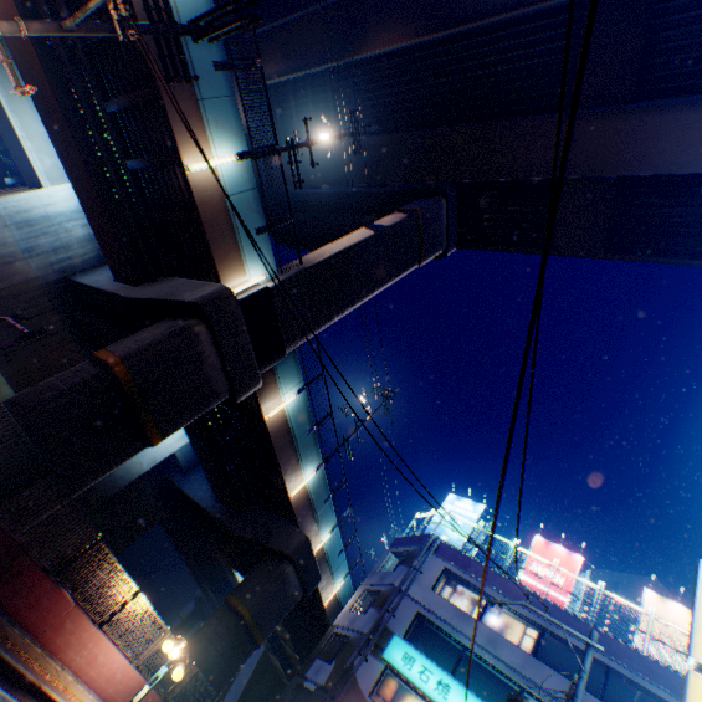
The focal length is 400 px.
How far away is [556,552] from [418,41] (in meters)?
30.1

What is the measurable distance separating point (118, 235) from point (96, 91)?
4.40 metres

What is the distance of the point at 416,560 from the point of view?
23.4 m

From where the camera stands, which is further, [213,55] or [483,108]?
[483,108]

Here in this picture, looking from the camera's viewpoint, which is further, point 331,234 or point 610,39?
point 331,234

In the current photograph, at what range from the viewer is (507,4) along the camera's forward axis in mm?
17415

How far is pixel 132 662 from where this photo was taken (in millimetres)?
11846

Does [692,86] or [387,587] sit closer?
[692,86]

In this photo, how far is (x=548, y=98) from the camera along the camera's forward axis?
765 inches

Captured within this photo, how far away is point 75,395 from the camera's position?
10380 millimetres

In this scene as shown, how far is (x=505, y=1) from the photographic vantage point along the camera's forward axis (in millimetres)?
17428

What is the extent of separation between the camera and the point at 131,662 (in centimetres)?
1175

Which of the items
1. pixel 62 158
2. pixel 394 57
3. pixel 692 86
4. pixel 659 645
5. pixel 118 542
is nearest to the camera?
pixel 62 158

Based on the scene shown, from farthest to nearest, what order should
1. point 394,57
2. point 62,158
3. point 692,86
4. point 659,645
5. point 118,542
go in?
point 118,542
point 394,57
point 659,645
point 692,86
point 62,158

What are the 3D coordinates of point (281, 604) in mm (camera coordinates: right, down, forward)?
(-3583, 12878, 19909)

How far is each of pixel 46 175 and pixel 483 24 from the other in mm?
20700

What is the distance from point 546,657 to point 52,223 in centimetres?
3046

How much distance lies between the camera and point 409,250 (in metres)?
21.9

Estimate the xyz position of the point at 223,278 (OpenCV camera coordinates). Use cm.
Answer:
(-456, -254, 1392)

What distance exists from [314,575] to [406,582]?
17.6 ft

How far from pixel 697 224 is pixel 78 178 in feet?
83.7

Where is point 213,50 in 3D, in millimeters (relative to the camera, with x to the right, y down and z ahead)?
(-4173, -9022, 11877)

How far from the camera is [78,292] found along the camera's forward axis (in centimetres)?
1753
